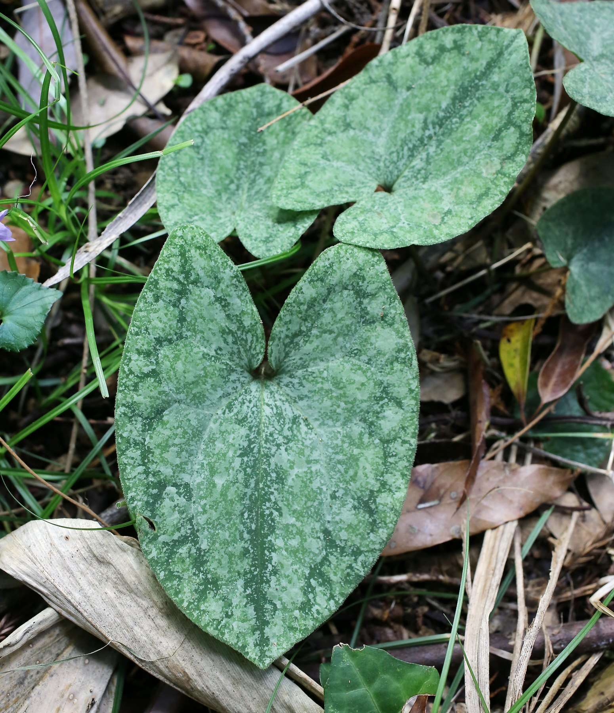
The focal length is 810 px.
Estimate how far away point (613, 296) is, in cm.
24.6
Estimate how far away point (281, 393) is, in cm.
21.2
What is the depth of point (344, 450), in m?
0.206
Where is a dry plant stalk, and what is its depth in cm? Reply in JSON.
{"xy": [539, 614], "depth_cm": 21.9}
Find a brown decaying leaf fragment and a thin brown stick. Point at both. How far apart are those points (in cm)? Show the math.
Brown decaying leaf fragment: pixel (483, 500), depth ≈ 24.1 cm
Thin brown stick: pixel (302, 105), depth ≈ 23.8 cm
Difference in the image plane ≈ 12.9 cm
Depth difference = 24.1 − 23.8 = 0.3 cm
Total distance = √(difference in the image plane² + depth difference²) = √(12.9² + 0.3²) = 12.9 cm
